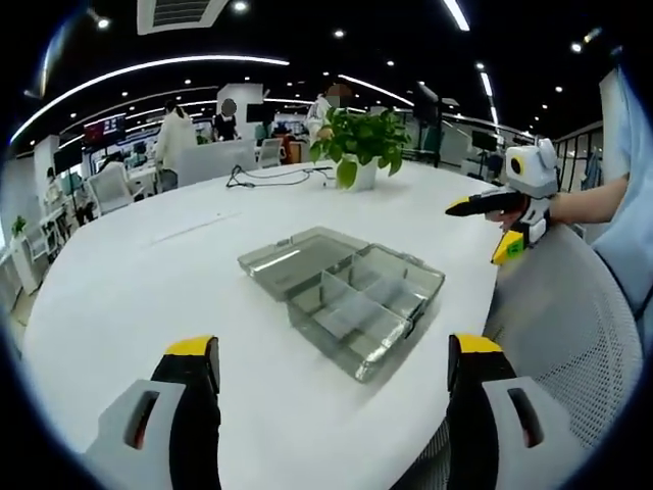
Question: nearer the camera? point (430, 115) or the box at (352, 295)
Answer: box at (352, 295)

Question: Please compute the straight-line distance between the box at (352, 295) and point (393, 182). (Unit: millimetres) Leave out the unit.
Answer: 820

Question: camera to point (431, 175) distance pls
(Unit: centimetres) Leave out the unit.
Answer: 127.1

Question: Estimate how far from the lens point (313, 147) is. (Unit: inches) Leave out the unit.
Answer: 26.6

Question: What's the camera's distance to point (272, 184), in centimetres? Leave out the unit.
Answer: 81.6

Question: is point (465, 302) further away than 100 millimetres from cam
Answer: Yes.

